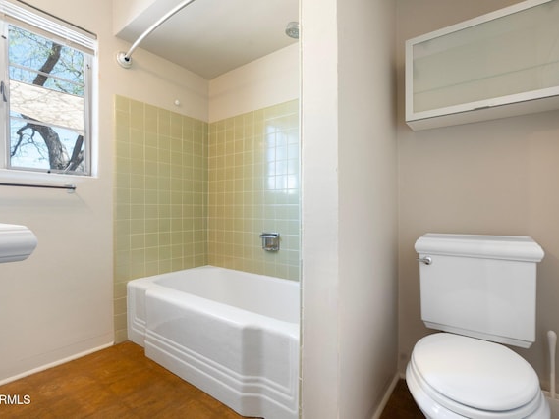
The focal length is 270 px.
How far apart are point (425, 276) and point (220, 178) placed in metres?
1.96

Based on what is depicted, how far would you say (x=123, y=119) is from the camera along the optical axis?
208 cm

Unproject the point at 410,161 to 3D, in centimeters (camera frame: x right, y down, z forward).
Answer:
(77, -28, 163)

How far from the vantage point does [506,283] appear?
1195mm

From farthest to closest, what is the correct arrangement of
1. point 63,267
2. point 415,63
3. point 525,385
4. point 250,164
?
point 250,164 → point 63,267 → point 415,63 → point 525,385

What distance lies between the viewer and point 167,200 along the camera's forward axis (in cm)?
240

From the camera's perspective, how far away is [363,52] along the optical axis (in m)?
1.17

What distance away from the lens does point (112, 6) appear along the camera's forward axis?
200 cm

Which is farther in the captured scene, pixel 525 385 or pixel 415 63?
pixel 415 63

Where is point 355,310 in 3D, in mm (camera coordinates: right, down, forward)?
(302, 406, 1105)

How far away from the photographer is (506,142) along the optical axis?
1374mm

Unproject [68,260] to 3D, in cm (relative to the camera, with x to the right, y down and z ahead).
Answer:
(-141, 34, 180)

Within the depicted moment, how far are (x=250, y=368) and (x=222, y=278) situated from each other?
125 cm

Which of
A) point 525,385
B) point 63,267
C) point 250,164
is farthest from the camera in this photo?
point 250,164

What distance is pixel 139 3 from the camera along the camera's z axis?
5.98 feet

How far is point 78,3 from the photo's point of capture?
1.83 m

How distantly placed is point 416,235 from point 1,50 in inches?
105

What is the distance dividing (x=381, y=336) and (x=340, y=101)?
1162 mm

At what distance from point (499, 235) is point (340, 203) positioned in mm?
947

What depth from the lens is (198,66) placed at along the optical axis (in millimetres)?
2489

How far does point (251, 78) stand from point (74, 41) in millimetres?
1299

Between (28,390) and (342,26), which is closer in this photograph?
(342,26)

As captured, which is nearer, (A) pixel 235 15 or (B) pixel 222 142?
(A) pixel 235 15
